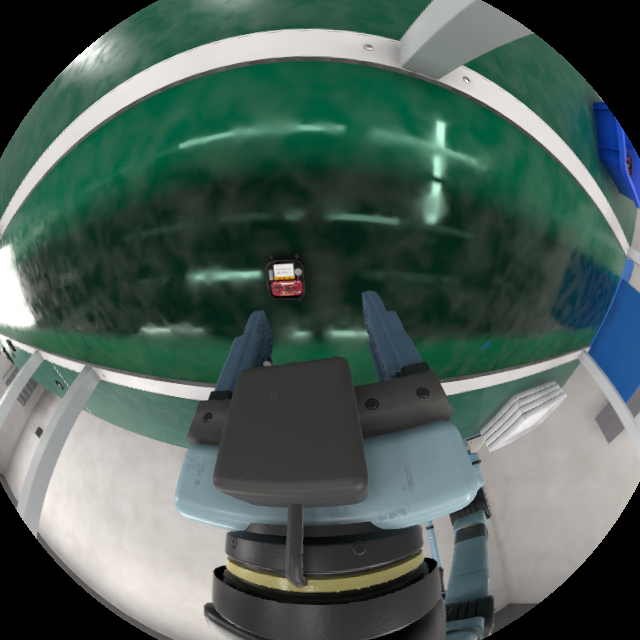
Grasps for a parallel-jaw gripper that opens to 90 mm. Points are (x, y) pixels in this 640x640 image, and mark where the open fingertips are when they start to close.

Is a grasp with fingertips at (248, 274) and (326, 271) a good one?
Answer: Yes

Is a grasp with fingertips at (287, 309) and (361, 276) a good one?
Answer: No

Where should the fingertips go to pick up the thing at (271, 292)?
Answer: [[257, 277], [316, 276]]

